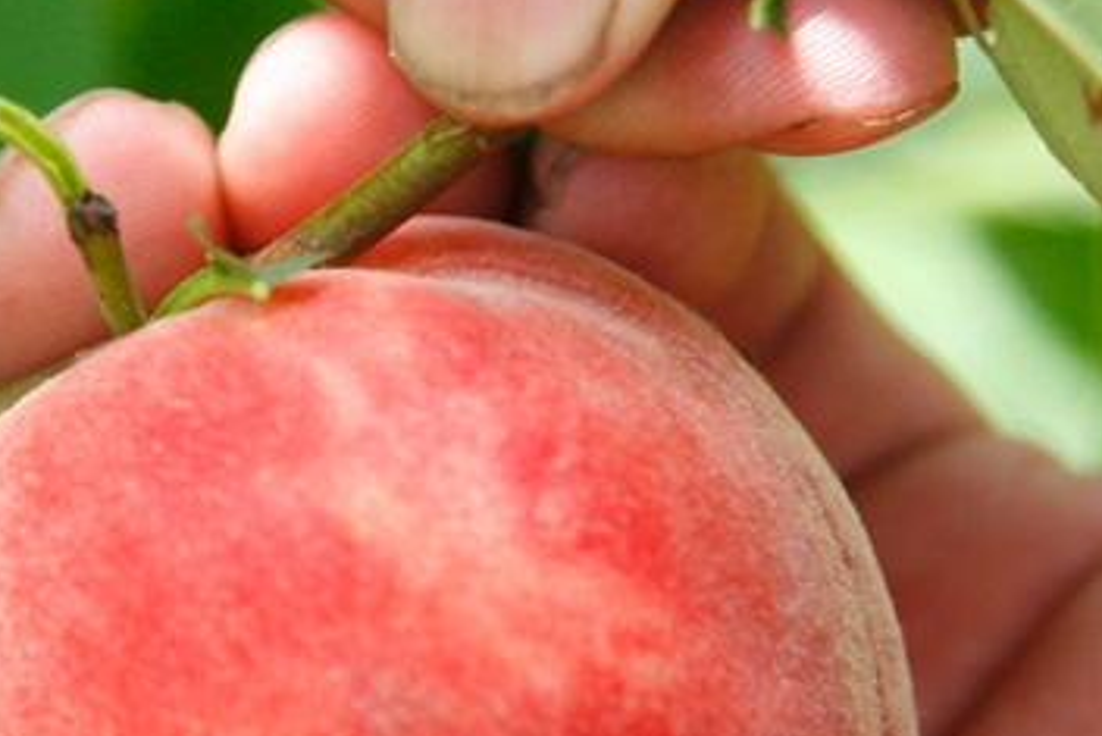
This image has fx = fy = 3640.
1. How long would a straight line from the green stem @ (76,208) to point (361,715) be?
About 46 millimeters
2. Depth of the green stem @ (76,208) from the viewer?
About 249 millimeters
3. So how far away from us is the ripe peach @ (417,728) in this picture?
About 226 millimeters
